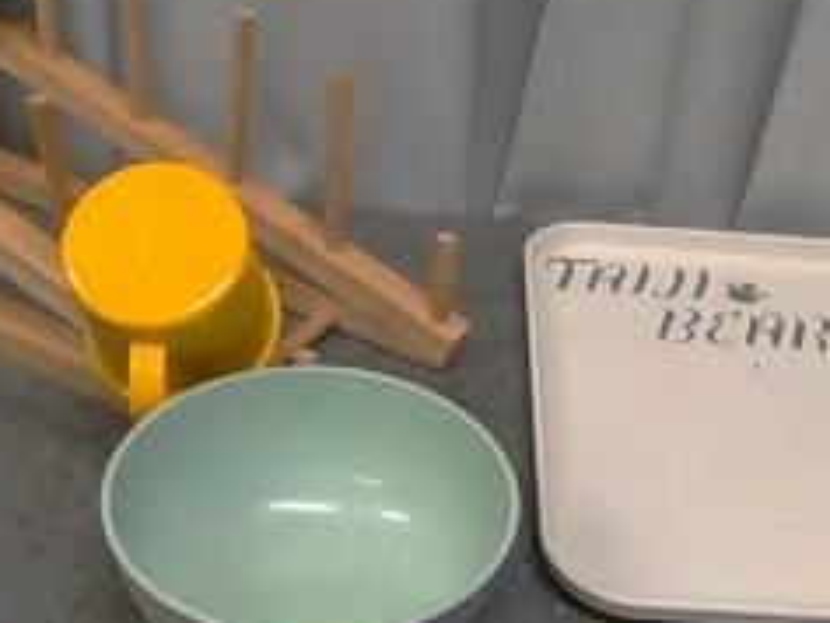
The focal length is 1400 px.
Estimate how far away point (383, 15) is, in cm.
68.4
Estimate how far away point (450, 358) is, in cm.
63.3
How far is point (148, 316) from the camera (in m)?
0.49
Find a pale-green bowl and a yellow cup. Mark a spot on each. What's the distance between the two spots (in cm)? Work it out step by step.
Pale-green bowl: pixel (313, 523), depth: about 51.7 cm
Yellow cup: pixel (173, 285), depth: about 49.3 cm
Difference in the image plane: about 9.9 cm
Depth difference = 51.7 - 49.3 = 2.4 cm
Straight-line distance = sqrt(difference in the image plane^2 + depth difference^2) = sqrt(9.9^2 + 2.4^2) = 10.2 cm
